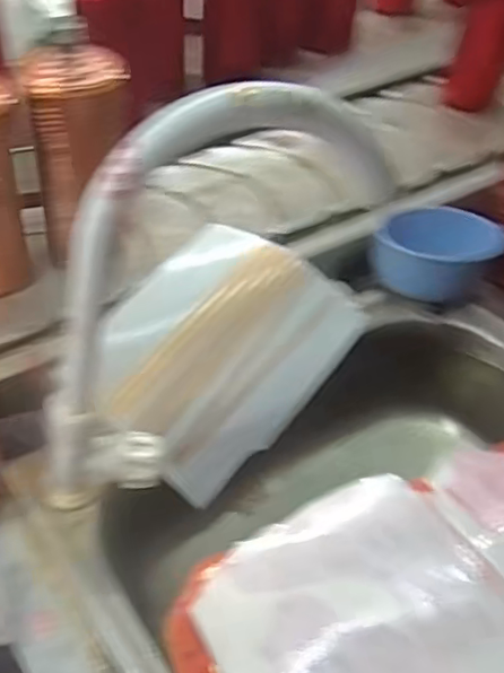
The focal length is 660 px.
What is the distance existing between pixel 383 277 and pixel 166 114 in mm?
382

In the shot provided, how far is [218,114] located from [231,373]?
291 millimetres

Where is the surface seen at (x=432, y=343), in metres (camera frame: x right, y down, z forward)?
(0.168, 0.011, 0.667)

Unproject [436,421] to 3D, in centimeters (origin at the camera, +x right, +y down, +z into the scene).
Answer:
(17.4, 8.6, 66.2)

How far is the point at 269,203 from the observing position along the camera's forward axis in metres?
0.725

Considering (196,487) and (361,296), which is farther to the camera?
(361,296)

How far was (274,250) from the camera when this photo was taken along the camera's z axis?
636 mm

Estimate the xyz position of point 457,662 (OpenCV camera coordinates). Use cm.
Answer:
(12.5, 20.1, 40.4)

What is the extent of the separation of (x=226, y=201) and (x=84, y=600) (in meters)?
0.458

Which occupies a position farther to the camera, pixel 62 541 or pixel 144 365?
pixel 144 365

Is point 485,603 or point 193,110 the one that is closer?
point 193,110

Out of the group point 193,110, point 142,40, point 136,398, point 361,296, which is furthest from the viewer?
point 142,40

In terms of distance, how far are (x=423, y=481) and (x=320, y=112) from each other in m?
0.298

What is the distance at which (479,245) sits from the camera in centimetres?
64.8

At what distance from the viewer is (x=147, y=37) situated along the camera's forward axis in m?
0.787

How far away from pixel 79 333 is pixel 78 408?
5.9 cm

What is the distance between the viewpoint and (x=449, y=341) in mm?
660

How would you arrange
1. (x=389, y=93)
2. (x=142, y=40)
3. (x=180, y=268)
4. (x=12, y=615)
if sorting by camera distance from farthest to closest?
(x=389, y=93), (x=142, y=40), (x=180, y=268), (x=12, y=615)

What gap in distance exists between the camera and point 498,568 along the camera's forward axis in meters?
0.457

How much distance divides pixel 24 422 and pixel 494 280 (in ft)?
1.557

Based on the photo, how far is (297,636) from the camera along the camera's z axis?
0.404 metres

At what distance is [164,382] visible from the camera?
0.556m

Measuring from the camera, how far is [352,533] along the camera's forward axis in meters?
0.474
